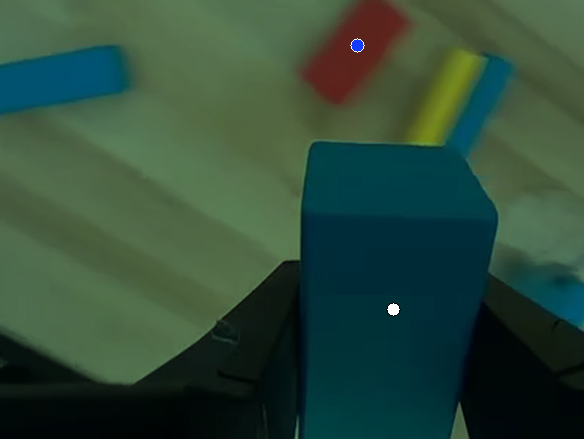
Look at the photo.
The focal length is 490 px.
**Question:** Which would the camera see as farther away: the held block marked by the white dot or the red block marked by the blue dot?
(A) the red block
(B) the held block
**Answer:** (A)

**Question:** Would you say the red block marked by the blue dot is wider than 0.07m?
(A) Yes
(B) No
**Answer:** (B)

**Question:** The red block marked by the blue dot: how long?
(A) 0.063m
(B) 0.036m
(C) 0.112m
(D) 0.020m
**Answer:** (A)

